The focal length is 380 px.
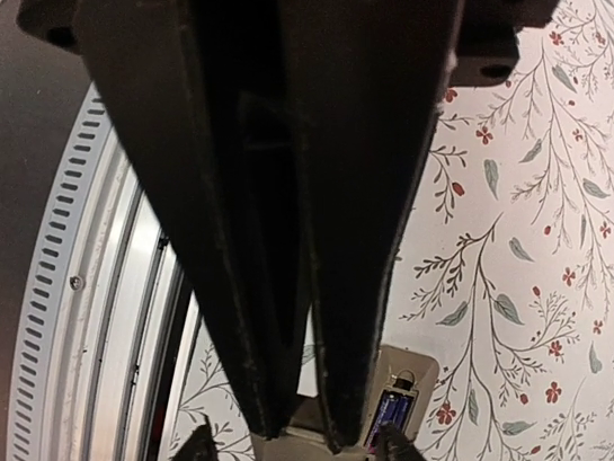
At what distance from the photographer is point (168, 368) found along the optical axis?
24.8cm

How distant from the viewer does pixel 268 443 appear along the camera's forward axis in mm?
67

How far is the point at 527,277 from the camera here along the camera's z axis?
0.259m

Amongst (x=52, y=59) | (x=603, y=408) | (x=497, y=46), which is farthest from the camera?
(x=52, y=59)

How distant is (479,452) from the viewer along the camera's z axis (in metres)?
0.235

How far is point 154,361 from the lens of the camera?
0.807 ft

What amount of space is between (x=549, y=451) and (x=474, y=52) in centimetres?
31.4

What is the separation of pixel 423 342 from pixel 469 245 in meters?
0.077

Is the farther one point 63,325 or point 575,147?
point 575,147

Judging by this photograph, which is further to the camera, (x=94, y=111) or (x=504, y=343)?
(x=94, y=111)

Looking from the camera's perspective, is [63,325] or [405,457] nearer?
[405,457]

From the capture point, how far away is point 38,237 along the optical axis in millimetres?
258

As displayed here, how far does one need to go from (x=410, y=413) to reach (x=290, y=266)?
195 millimetres

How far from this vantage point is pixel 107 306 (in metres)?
0.251

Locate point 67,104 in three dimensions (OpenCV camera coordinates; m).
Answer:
(-0.208, -0.113, 0.279)

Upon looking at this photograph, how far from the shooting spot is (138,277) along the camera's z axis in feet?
0.838

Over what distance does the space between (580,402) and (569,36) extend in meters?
0.350

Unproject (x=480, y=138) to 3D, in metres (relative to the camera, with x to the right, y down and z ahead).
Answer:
(0.137, -0.073, 0.277)

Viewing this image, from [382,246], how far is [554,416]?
1.010 feet

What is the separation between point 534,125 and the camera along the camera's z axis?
0.923ft

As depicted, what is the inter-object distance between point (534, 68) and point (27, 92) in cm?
47.4

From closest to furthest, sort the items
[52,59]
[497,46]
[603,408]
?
[497,46], [603,408], [52,59]

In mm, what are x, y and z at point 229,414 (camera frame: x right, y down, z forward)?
(-53, 126, 240)
